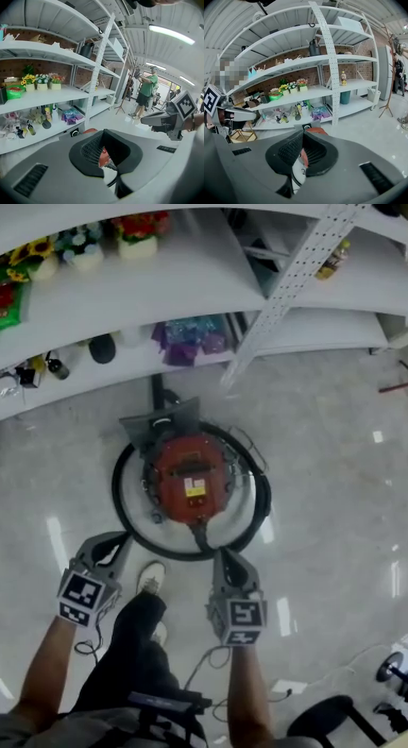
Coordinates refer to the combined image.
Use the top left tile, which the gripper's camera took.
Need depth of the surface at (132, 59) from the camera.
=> 282.0 cm.
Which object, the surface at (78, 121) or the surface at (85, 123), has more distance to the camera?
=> The surface at (85, 123).
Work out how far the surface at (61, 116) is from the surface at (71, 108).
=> 20.8 cm.
